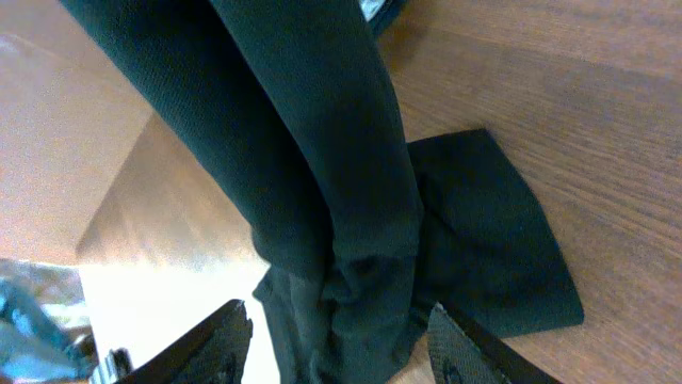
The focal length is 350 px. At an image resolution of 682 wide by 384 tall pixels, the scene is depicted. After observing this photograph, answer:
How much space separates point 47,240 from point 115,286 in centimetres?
26.1

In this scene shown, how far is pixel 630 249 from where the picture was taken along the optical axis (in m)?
0.218

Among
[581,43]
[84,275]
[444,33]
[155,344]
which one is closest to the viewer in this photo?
[581,43]

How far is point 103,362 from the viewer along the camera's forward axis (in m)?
0.518

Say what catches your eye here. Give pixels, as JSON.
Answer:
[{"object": "hanging fabric", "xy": [341, 213]}]

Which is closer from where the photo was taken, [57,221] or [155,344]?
[155,344]

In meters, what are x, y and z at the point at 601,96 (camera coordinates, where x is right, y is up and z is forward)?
(0.195, 0.070, 0.254)

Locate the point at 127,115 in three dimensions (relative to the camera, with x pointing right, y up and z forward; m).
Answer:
(-0.425, 0.152, 0.693)

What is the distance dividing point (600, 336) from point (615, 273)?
0.041m

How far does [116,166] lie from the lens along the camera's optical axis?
0.730m

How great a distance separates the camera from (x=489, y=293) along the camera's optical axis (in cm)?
24.3

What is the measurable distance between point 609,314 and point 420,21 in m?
0.319

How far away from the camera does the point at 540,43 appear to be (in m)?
0.292

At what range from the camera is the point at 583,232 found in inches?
9.26

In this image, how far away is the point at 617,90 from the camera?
0.249 meters

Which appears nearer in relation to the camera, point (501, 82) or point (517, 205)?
point (517, 205)

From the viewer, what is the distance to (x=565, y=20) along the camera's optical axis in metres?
0.286

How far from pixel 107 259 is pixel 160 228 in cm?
17.9
